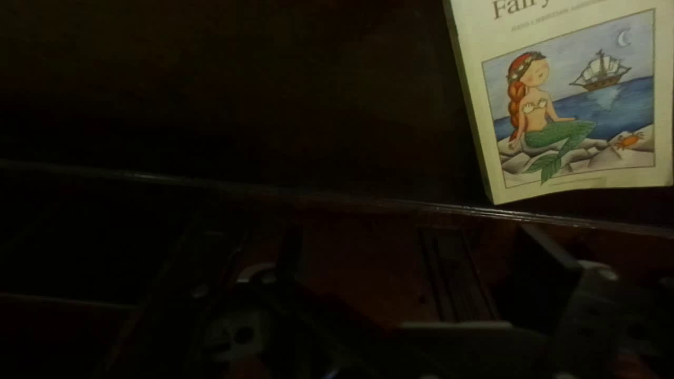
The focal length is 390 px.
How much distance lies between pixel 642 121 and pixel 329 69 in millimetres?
228

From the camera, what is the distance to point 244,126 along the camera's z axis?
1.069ft

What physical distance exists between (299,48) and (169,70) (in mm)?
104

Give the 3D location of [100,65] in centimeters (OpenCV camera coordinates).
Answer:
(-18.8, -10.0, 30.2)

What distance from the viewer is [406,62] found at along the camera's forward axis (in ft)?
0.964

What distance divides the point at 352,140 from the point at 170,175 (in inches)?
6.66

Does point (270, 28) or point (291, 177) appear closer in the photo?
point (270, 28)

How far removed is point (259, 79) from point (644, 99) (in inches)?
10.92

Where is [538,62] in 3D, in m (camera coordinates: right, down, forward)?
(0.139, -0.091, 0.271)

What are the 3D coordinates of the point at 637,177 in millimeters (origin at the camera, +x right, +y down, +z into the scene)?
(225, -12, 293)

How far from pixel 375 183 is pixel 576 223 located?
19.3 cm

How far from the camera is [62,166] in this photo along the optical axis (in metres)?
0.349

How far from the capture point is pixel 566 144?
11.73 inches

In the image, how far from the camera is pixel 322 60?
11.61 inches

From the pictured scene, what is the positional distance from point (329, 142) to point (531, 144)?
0.528 ft

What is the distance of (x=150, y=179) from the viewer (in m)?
0.351

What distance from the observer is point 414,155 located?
335 mm

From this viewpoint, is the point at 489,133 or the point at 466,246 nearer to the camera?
the point at 489,133

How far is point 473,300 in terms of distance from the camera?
0.286 m

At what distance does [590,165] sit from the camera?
11.88 inches
